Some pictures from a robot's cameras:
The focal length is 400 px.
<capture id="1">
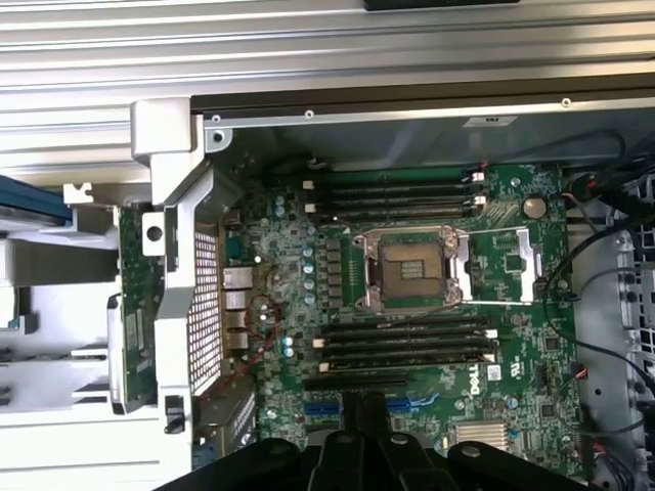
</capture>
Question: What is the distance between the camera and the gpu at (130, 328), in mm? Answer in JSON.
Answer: {"answer_mm": 303}

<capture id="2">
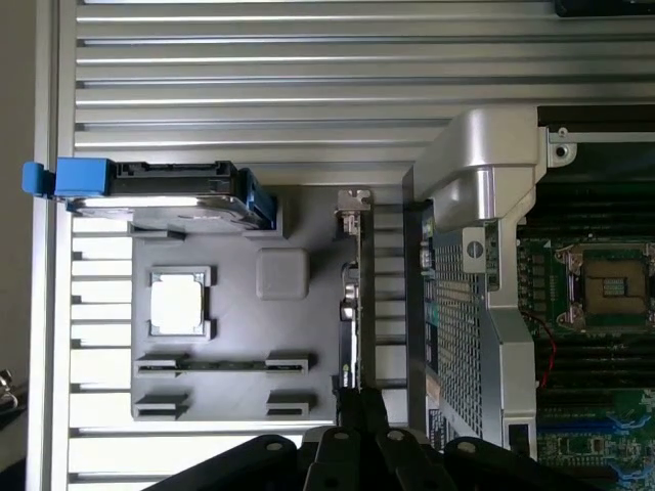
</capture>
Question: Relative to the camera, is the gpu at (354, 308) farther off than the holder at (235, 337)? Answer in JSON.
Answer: {"answer": false}

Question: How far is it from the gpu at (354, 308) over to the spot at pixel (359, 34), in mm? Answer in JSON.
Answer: {"answer_mm": 263}

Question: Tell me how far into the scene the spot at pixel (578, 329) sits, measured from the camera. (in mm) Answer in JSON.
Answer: {"answer_mm": 343}

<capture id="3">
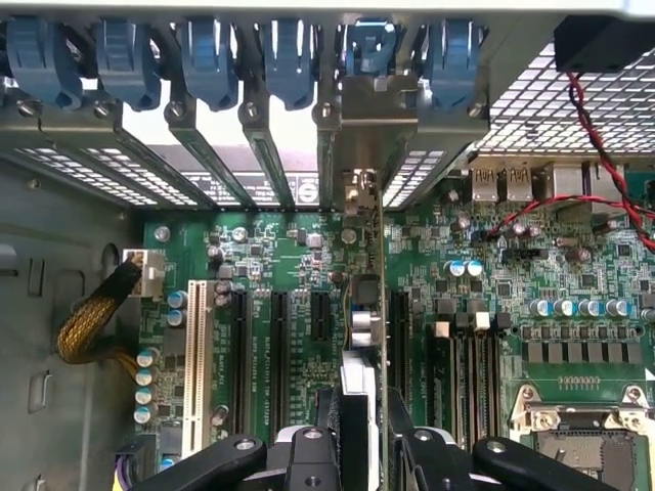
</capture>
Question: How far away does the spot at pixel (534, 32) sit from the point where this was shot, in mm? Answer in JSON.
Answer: {"answer_mm": 98}

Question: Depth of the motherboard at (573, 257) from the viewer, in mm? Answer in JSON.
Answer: {"answer_mm": 211}

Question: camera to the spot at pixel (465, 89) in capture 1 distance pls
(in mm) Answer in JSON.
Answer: {"answer_mm": 213}

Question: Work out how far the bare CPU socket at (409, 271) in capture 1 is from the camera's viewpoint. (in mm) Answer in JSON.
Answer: {"answer_mm": 358}

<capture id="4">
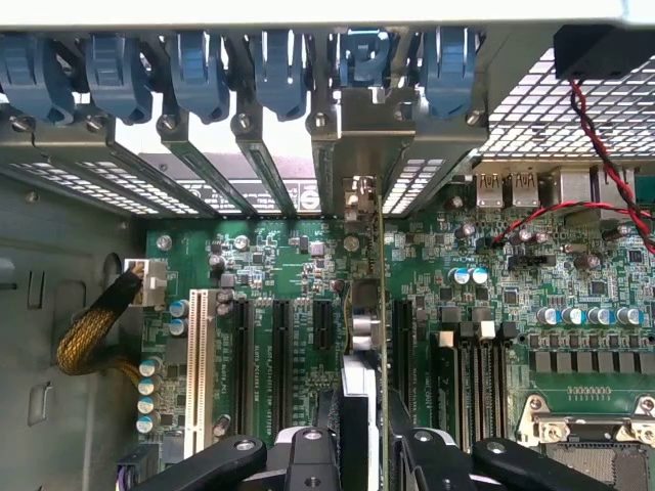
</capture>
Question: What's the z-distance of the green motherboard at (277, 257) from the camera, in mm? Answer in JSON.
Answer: {"answer_mm": 216}

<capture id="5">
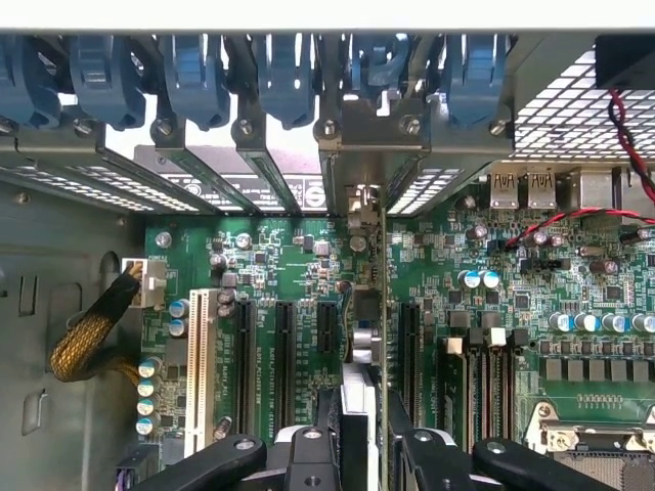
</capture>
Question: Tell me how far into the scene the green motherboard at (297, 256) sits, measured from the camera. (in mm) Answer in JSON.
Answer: {"answer_mm": 208}

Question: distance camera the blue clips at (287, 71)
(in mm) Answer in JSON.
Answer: {"answer_mm": 85}

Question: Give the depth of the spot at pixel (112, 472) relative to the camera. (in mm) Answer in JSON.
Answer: {"answer_mm": 191}

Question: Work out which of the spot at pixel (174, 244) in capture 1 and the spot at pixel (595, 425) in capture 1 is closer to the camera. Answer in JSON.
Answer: {"answer": "spot at pixel (174, 244) in capture 1"}

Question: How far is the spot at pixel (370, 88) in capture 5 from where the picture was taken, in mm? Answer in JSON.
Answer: {"answer_mm": 96}

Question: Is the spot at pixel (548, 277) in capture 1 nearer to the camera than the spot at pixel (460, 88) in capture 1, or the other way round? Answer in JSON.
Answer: {"answer": "spot at pixel (460, 88) in capture 1"}

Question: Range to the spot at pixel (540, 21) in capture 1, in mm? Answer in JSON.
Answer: {"answer_mm": 390}

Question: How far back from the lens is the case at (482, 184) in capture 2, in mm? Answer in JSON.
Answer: {"answer_mm": 207}

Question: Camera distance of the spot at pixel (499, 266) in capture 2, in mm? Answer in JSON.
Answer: {"answer_mm": 213}

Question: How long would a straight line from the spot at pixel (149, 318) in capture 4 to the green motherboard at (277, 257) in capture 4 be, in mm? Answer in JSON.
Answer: {"answer_mm": 75}

